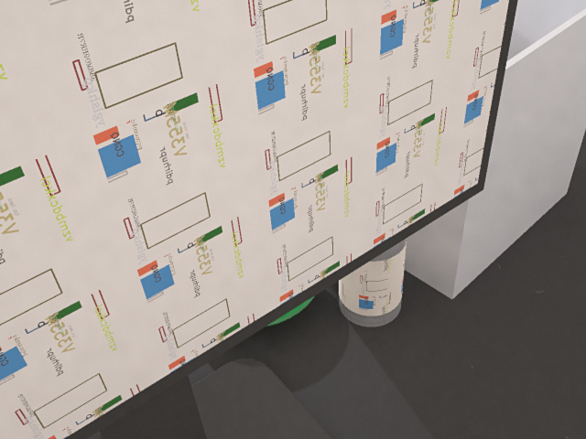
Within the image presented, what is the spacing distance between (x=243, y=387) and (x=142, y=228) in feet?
0.87

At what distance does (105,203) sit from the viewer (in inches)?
9.98

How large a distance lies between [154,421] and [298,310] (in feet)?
0.64

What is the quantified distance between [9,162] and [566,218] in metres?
0.56

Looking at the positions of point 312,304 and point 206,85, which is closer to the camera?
point 206,85

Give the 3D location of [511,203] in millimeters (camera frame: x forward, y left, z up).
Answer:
(561, -193, 14)

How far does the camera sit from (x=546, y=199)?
0.63 metres

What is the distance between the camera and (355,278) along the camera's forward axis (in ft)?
1.69

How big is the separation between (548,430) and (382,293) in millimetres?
159

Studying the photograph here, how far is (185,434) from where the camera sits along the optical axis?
393 millimetres

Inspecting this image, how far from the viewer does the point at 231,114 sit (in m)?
0.27

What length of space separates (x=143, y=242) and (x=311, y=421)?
0.843 ft

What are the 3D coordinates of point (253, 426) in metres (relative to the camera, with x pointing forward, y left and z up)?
(0.475, 0.030, -0.156)

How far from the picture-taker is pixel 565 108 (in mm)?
546

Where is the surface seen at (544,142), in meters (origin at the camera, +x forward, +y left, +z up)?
(0.548, -0.217, 0.067)

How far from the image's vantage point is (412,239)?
22.27 inches

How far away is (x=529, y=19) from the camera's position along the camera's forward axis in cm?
59.0

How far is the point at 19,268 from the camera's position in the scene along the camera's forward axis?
244mm

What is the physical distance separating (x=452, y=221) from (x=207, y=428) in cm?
25.2
